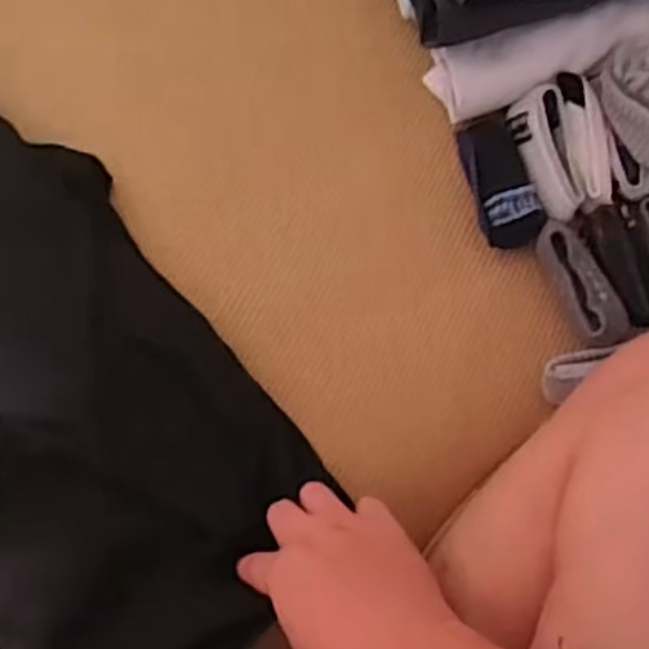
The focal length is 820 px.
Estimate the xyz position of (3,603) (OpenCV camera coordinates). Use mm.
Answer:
(-198, 172, 494)

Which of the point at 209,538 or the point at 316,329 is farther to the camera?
the point at 316,329

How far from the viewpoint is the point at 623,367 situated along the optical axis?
1.475 feet

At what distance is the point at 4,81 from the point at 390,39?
28.2cm

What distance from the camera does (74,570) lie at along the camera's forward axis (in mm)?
502

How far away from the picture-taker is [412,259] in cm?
58.3

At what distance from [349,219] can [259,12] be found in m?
0.18

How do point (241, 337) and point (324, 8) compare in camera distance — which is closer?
point (241, 337)

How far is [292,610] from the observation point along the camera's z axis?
1.421ft

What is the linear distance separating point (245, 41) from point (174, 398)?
0.28 metres

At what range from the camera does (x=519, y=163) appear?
578 millimetres

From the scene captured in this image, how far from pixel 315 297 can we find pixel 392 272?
5.8 cm

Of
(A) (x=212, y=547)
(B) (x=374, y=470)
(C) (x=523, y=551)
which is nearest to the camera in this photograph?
(C) (x=523, y=551)

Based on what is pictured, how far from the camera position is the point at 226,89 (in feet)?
2.04

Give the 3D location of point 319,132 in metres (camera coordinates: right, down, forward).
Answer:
(-0.003, -0.138, 0.606)

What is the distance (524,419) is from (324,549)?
0.19 meters

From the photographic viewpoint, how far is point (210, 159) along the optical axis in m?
0.60

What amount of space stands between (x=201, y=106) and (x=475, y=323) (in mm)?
257

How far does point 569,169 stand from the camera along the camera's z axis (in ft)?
1.86

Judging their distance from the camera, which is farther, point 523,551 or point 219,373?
point 219,373

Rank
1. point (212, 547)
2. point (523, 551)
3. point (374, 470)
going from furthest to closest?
point (374, 470), point (212, 547), point (523, 551)

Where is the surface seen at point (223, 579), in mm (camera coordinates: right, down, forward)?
(-63, 160, 500)

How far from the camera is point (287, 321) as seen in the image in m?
0.57
